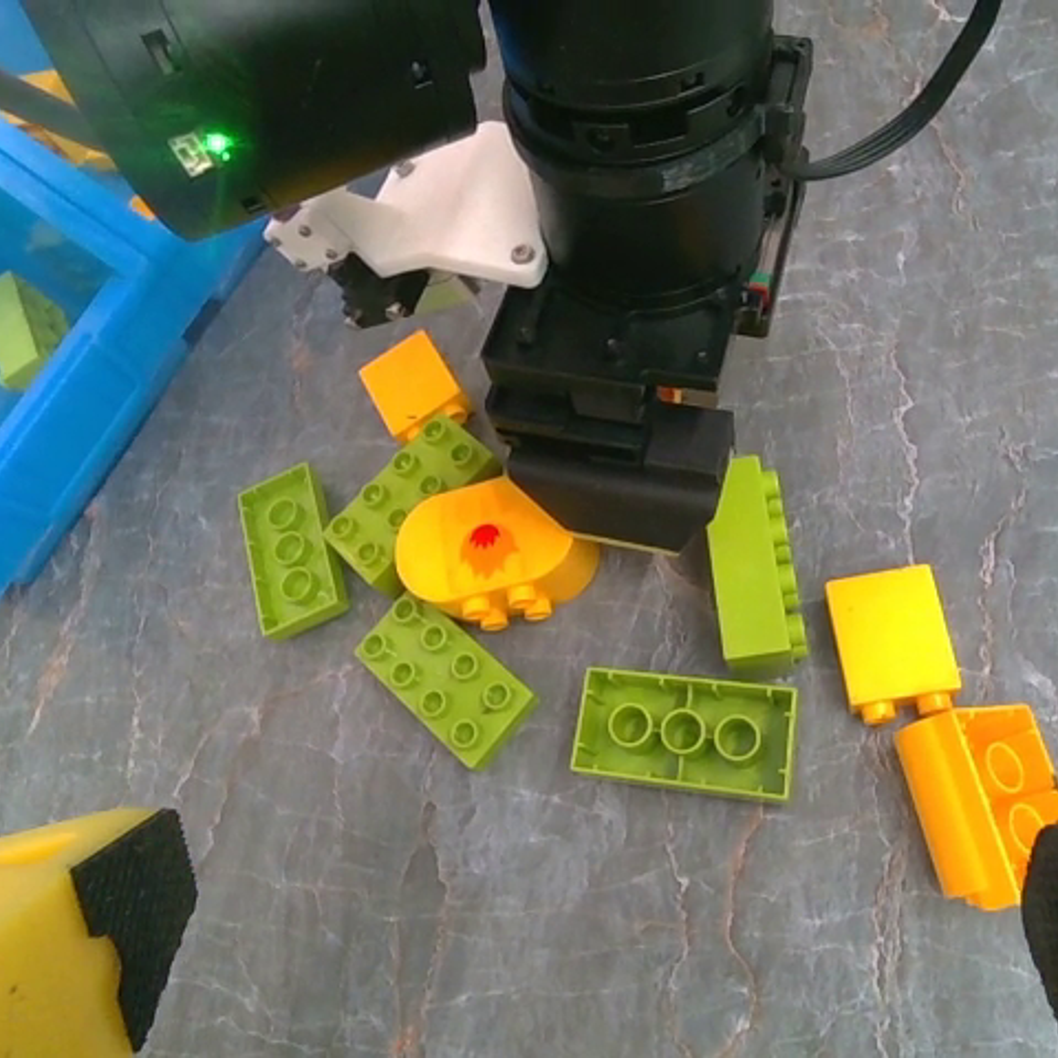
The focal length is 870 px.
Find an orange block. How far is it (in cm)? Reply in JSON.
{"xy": [977, 770], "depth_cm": 22.2}
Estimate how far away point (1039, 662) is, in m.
0.255
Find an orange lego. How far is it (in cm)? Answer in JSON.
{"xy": [483, 556], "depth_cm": 28.1}
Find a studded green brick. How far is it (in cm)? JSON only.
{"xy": [296, 578], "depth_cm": 32.4}
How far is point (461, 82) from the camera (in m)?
0.149
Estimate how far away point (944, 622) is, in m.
0.252
